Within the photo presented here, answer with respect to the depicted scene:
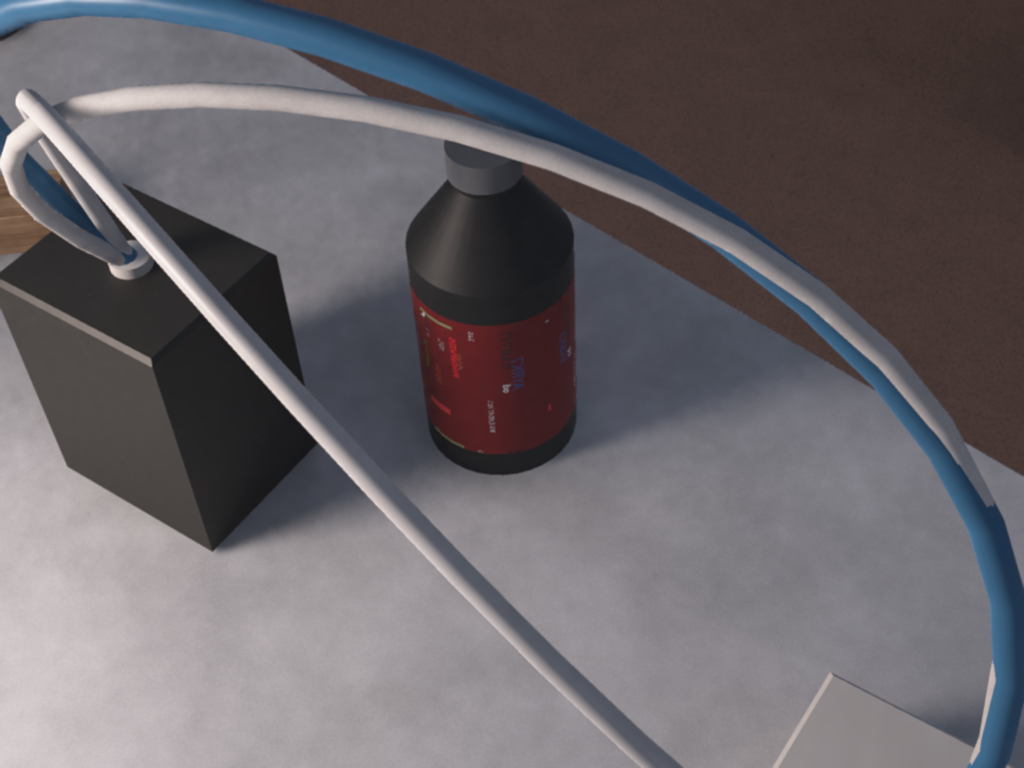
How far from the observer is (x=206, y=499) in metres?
0.62

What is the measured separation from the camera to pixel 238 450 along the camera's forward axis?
62.4 cm

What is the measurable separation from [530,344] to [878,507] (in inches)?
6.73

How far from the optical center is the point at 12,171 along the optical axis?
488 mm

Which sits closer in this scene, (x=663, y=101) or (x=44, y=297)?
(x=44, y=297)

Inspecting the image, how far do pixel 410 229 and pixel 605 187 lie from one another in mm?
224

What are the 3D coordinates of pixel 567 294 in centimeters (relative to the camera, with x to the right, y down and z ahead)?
(2.3, -3.7, 60.7)

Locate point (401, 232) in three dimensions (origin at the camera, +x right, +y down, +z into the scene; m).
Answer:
(-0.058, -0.079, 0.775)

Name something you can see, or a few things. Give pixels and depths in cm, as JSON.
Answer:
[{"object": "bottle", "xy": [494, 315], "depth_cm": 58.8}]

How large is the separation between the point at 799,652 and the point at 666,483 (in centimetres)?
10.0

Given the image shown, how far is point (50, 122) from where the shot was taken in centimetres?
42.6

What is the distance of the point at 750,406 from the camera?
0.69 meters

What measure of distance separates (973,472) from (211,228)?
32.3cm

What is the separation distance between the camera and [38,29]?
0.92m

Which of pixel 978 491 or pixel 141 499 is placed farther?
pixel 141 499

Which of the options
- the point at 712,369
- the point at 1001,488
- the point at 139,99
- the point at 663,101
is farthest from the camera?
the point at 663,101

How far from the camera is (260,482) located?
0.65 m

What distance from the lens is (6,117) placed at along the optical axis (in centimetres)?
85.6
